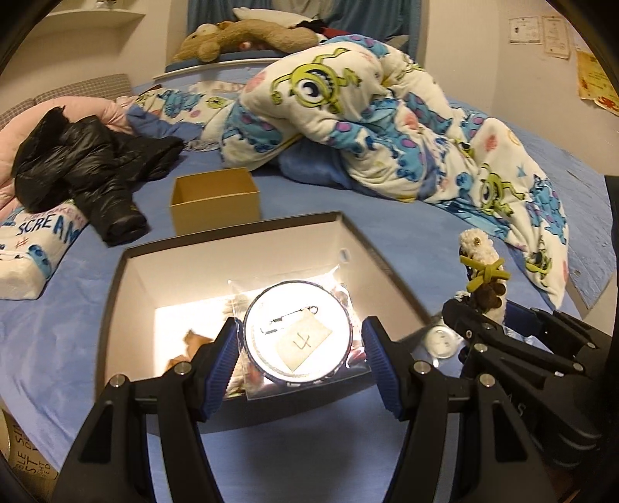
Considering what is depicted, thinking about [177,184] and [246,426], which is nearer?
[246,426]

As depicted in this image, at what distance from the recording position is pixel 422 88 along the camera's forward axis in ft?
1.948

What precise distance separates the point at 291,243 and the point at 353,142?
14.99 inches

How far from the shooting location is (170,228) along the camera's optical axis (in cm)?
49.5

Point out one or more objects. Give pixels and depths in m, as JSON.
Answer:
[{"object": "round badge", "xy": [297, 337], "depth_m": 0.104}, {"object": "open dark box", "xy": [127, 271], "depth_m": 0.242}, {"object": "small tan cardboard box", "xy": [214, 199], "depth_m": 0.452}, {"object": "plush", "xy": [480, 255], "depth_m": 0.157}]

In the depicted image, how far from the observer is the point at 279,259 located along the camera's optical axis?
343mm

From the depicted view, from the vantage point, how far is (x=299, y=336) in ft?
0.342

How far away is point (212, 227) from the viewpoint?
0.489 metres

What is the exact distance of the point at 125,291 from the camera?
0.226 m

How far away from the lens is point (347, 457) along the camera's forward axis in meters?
0.188

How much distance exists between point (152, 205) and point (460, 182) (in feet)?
3.107

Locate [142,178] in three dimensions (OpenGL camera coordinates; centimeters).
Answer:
(-57.9, 29.0, -67.6)

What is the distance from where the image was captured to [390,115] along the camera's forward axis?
0.586 meters

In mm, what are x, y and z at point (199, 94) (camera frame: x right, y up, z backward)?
(-576, 910, -995)

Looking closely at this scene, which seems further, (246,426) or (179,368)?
(246,426)

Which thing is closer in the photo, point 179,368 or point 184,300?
point 179,368

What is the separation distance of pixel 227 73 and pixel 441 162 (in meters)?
1.156

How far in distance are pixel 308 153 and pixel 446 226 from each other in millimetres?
446
